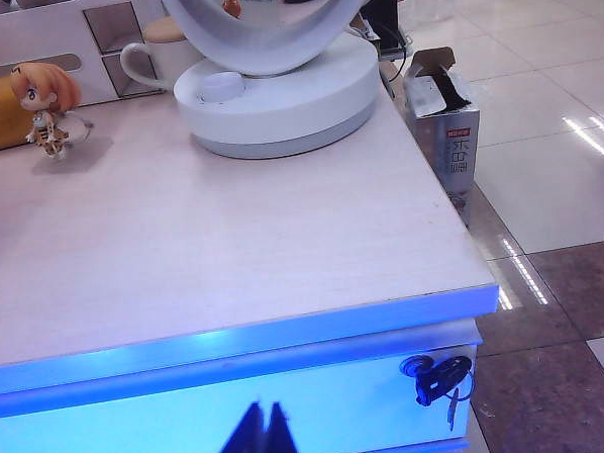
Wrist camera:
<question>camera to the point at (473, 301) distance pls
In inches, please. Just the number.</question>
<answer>10.8</answer>
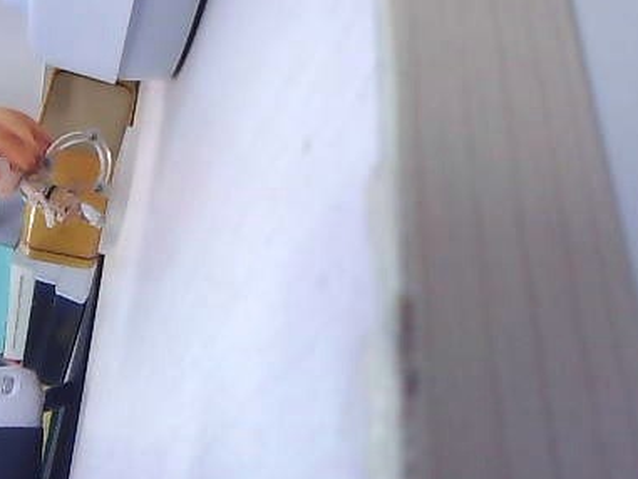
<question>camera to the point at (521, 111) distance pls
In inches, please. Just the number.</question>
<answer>2.9</answer>
